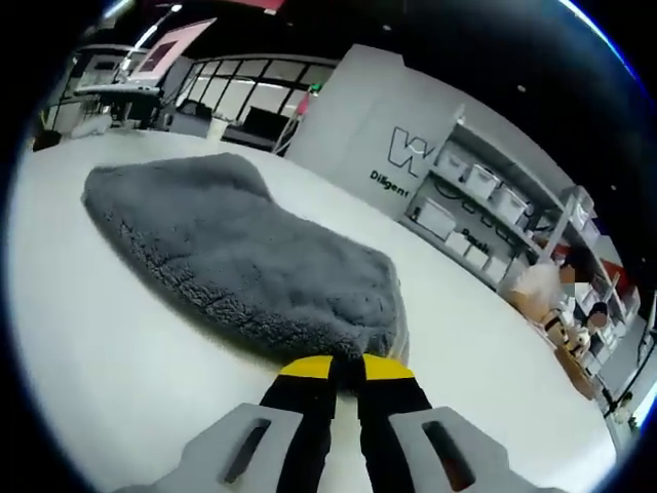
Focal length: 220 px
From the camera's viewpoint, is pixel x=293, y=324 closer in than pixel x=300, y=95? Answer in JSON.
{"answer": true}
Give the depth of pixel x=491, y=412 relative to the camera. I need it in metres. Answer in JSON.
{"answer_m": 0.127}
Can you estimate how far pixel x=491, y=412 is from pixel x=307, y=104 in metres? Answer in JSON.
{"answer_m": 2.956}
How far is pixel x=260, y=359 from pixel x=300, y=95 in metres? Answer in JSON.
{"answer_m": 4.057}
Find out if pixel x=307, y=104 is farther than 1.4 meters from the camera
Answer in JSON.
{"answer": true}
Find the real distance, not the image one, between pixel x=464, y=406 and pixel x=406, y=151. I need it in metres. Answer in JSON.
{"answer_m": 2.694}
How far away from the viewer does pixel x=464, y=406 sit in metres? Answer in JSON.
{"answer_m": 0.129}
